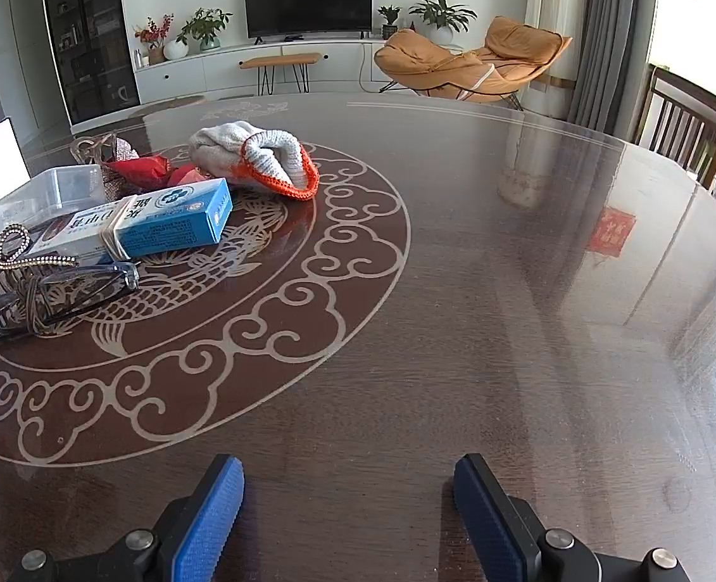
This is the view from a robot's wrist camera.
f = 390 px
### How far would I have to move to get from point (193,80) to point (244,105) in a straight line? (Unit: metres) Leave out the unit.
2.765

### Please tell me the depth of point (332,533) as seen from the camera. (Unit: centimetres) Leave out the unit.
10.7

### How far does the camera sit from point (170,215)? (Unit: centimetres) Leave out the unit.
20.1

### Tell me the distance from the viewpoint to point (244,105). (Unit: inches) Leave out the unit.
19.2

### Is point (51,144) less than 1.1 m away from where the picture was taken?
Yes.

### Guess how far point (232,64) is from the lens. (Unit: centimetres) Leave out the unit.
249.2

